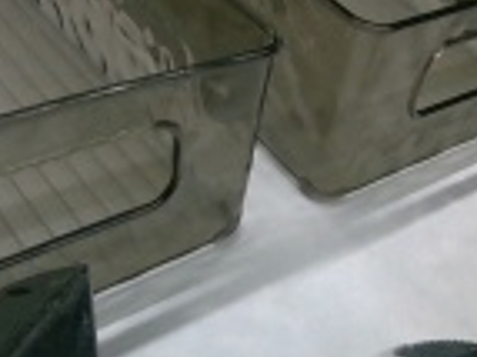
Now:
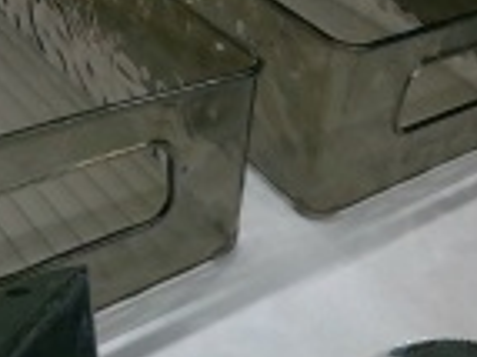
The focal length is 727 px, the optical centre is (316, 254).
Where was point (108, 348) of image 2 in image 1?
[104, 336]
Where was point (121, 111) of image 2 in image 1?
[128, 91]
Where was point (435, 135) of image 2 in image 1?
[450, 117]
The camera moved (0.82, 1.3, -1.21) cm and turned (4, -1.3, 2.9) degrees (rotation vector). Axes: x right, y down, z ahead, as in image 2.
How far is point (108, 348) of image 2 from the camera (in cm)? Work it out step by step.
In image 1: (104, 336)
Lens distortion: small
Corrected for the turn = (104, 336) rotated by (-4, 1.3, -2.9) degrees = (125, 397)
Parallax in y = 397 - 348 = 49 px
Pixels from centre = 397 - 254 = 143 px
Depth = (focal length * move down - pixels from centre * move ahead) / parallax = (727 * 1.3 - 143 * (-1.21)) / 49 = (945.1 - (-173.03)) / 49 = 1118.13 / 49 = 22.8 cm
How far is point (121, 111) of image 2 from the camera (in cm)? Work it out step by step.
In image 1: (128, 91)
Lens distortion: small
Corrected for the turn = (128, 91) rotated by (-4, 1.3, -2.9) degrees = (141, 153)
Parallax in y = 153 - 111 = 42 px
Pixels from centre = 153 - 254 = -101 px
Depth = (focal length * move down - pixels from centre * move ahead) / parallax = (727 * 1.3 - (-101) * (-1.21)) / 42 = (945.1 - 122.21) / 42 = 822.89 / 42 = 19.6 cm
